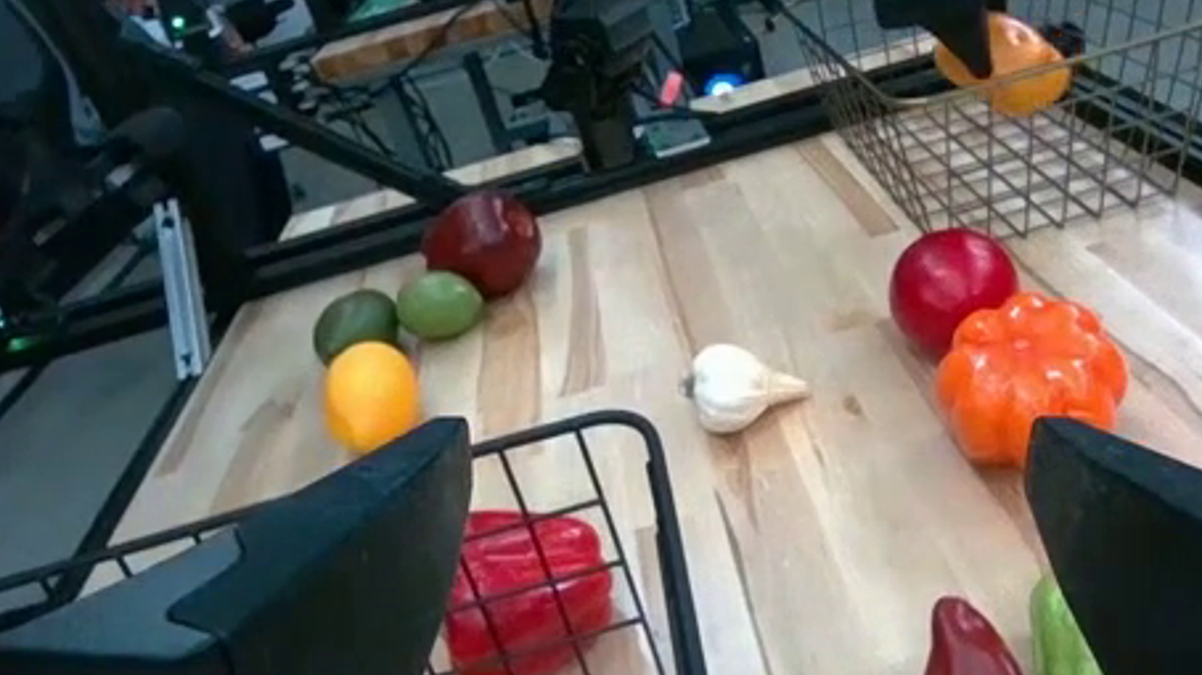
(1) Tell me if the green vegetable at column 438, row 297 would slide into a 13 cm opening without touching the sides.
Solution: yes
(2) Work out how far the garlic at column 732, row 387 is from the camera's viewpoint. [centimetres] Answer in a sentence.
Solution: The depth of the garlic at column 732, row 387 is 44.4 cm.
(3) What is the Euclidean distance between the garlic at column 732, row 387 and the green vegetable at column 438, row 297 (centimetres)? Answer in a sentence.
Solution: The estimated distance from the green vegetable at column 438, row 297 to the garlic at column 732, row 387 is 25.3 cm.
